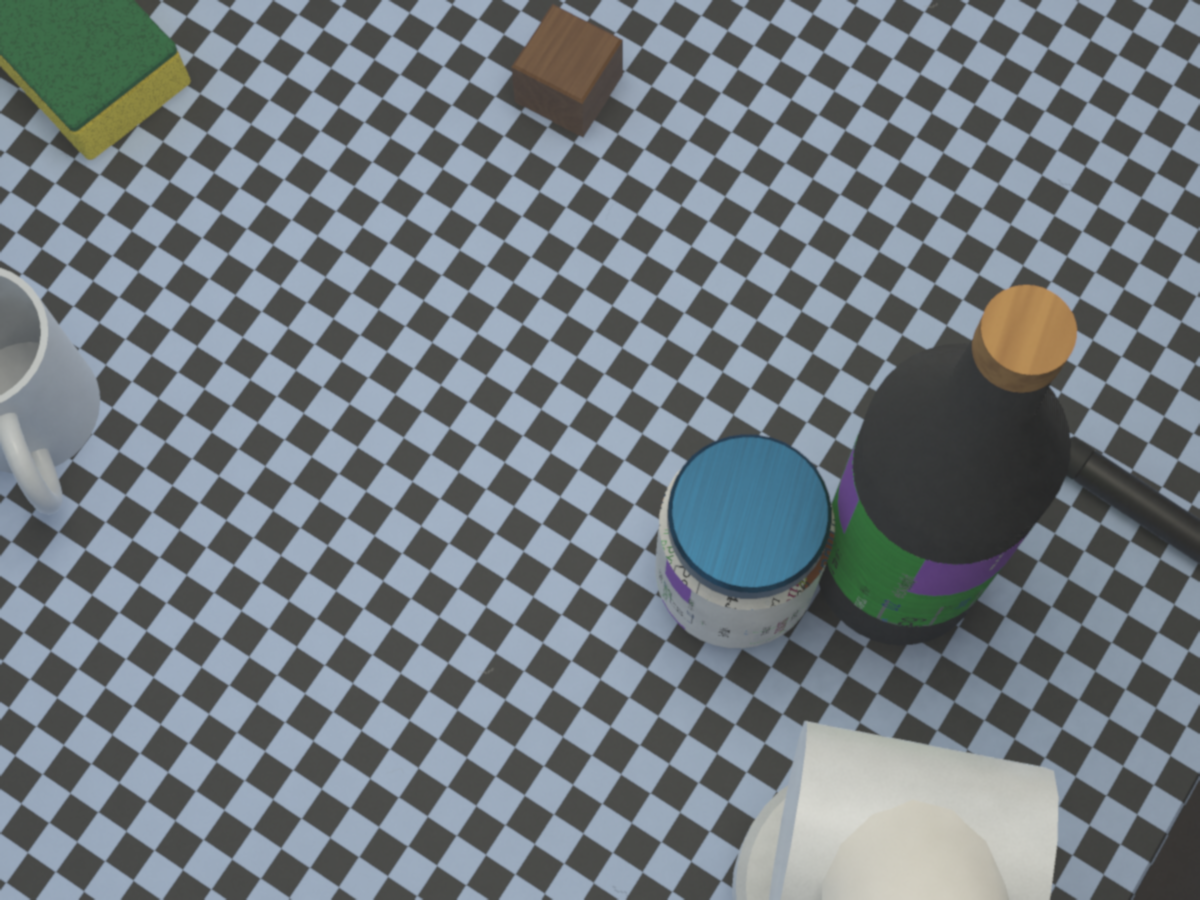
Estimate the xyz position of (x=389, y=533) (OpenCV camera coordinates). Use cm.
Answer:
(-9.6, 3.8, 92.6)

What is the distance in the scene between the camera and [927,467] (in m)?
0.713

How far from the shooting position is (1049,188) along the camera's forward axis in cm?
97.6

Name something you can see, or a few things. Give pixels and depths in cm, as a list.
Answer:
- block (567, 70): 95.3 cm
- bottle (951, 472): 70.7 cm

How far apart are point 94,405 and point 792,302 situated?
33.0 centimetres

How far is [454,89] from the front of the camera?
99.3 cm

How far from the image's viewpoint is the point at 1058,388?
3.102 feet

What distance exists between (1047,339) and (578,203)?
383 mm

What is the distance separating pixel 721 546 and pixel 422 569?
0.167 m

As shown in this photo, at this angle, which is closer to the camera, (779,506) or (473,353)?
(779,506)

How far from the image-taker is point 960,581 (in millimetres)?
794

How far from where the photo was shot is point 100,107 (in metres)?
0.950

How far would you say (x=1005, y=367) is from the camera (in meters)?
0.630

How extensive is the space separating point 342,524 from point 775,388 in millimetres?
211

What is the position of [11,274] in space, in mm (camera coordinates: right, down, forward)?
(-252, -75, 866)

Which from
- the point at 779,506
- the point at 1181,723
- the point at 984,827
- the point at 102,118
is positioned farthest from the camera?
the point at 102,118

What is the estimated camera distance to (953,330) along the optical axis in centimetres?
95.4

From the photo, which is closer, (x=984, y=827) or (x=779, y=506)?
(x=984, y=827)
